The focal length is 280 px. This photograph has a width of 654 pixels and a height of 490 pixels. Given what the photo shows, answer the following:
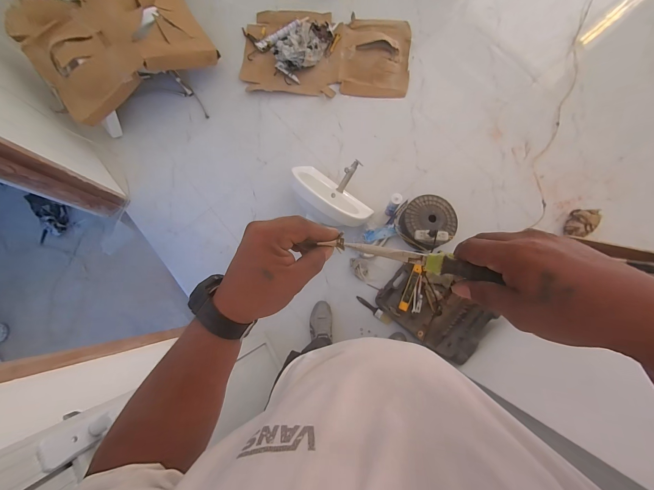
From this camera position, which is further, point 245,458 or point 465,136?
point 465,136

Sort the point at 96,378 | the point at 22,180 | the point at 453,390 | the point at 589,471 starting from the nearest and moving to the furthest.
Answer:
the point at 453,390 → the point at 589,471 → the point at 96,378 → the point at 22,180

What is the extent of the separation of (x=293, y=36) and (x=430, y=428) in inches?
79.99

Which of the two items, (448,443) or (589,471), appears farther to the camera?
(589,471)

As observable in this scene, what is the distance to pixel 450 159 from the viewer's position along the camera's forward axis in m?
1.547

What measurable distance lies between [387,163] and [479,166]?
51.6 centimetres

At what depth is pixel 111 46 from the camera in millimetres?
1404

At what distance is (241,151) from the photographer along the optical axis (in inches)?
62.71

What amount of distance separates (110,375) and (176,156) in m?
1.302

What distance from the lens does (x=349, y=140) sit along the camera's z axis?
5.183 ft

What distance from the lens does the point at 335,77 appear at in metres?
1.674

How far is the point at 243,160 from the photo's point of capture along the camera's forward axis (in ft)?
5.182

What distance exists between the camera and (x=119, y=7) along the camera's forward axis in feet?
4.710

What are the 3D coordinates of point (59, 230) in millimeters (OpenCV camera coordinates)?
(-1641, -87, 1692)

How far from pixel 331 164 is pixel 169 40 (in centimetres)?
106.6

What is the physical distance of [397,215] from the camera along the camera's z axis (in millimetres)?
1459

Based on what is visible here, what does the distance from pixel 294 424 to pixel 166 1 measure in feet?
7.061

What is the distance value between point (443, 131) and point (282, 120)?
939 mm

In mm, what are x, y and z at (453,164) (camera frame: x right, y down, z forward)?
(708, -448, 1542)

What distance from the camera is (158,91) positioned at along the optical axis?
1.635 m

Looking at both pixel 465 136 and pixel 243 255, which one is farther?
pixel 465 136

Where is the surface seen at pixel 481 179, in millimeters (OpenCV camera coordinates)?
(841, -359, 1507)

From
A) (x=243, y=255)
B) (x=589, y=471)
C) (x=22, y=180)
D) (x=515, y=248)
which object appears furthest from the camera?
(x=22, y=180)
